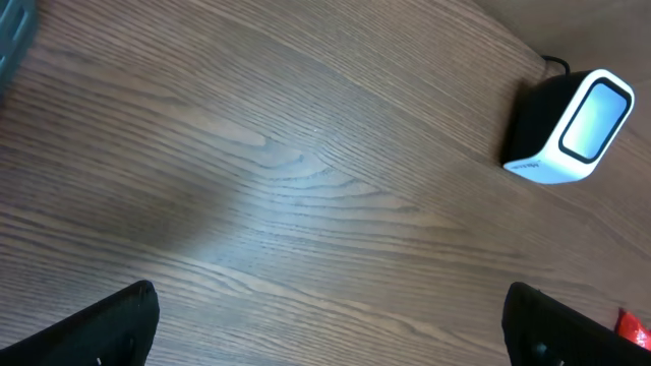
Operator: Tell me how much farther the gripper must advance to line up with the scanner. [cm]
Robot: Close to 27.4 cm.
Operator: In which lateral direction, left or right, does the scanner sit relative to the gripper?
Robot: Should be right.
